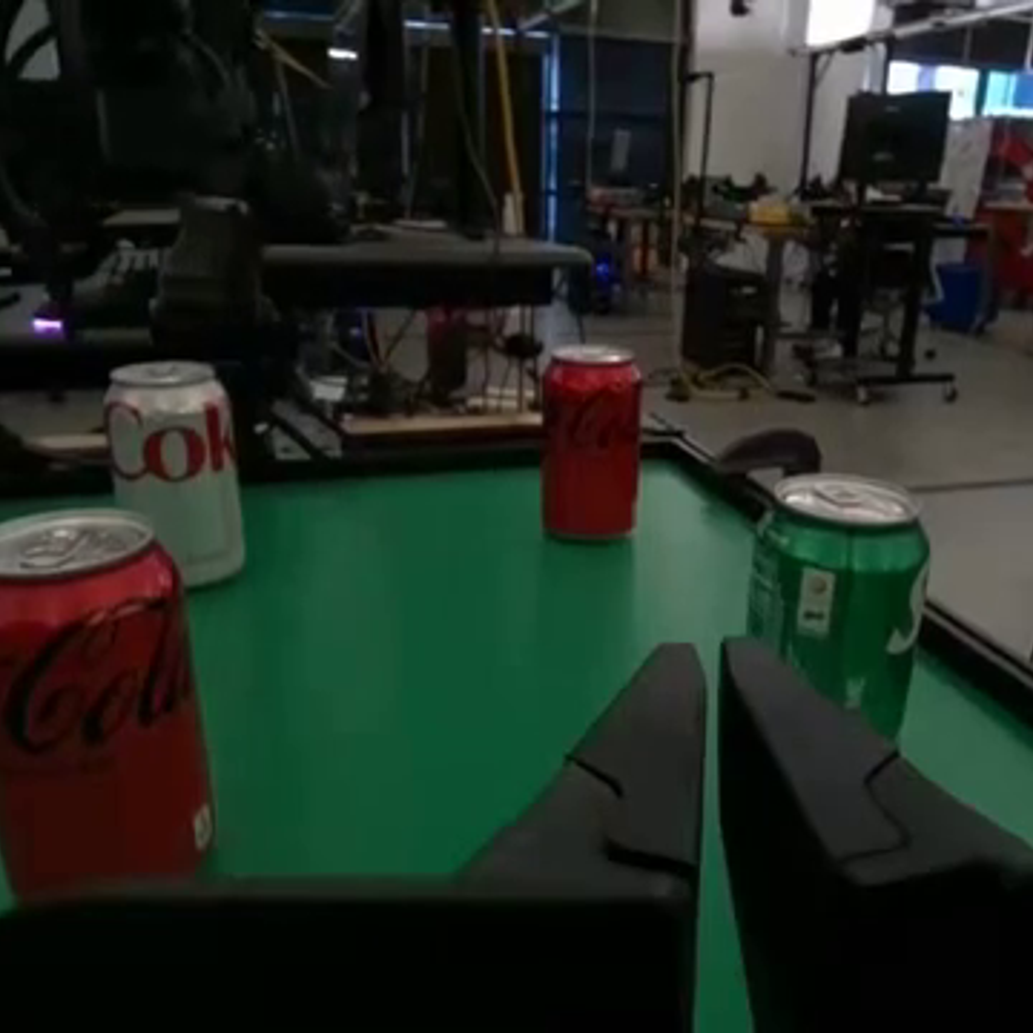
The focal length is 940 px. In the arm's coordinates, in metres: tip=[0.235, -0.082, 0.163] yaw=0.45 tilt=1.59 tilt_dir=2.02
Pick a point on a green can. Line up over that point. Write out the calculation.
Green can: at (845, 546)
Going straight down, the gripper lands: below the image
Error right in the image ≈ 0.079 m
Error up in the image ≈ 0.212 m
Image right, in the arm's axes = (cos(yaw), sin(yaw)) = (cos(0.45), sin(0.45)) = (0.900, 0.435)
Image up, in the arm's axes = (-sin(yaw), cos(yaw)) = (-0.435, 0.900)
Move = error right * image right + error up * image up = 0.079 * (0.900, 0.435) + 0.212 * (-0.435, 0.900) = (-0.021, 0.225) m
New position = tip + move = (0.235, -0.082) + (-0.021, 0.225) = (0.214, 0.143) m
Length of the move = sqrt((-0.021)^2 + 0.225^2) = 0.226 m
Lined up already (within 0.02 m)? 0.226 >= 0.02, so no
